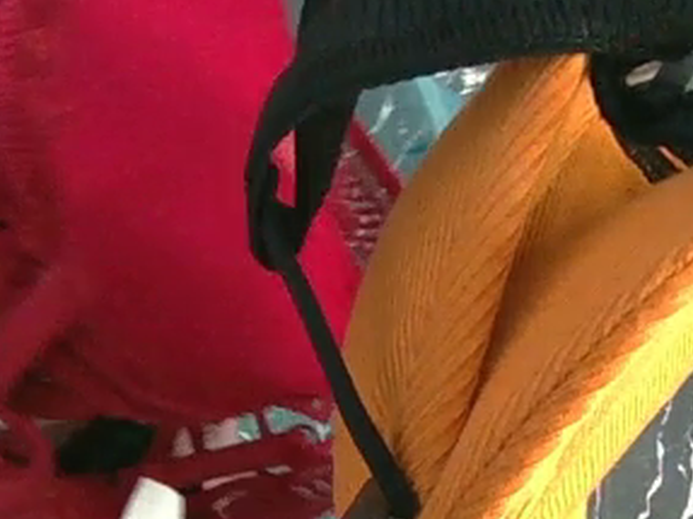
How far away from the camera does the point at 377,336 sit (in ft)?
0.41

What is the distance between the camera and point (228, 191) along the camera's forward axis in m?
0.22

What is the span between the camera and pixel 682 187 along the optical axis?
10.7cm

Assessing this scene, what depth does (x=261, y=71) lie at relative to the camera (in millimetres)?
227

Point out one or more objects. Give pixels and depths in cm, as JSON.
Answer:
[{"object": "orange bra", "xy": [556, 317], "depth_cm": 10.9}]

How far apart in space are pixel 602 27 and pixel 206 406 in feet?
0.50

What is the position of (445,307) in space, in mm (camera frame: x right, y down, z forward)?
(11, 6, 116)

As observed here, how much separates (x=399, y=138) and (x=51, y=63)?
8.16 inches

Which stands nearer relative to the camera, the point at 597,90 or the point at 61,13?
the point at 597,90

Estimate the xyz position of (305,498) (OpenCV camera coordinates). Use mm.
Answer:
(-10, 62, 268)

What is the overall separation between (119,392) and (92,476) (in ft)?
0.12

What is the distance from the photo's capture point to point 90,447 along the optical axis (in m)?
0.25

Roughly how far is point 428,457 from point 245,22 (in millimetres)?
136

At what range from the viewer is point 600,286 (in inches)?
4.17

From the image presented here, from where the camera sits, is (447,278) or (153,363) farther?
(153,363)

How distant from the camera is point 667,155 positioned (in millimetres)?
120

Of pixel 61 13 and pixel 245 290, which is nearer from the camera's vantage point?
pixel 61 13

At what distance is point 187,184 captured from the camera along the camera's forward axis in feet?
0.70
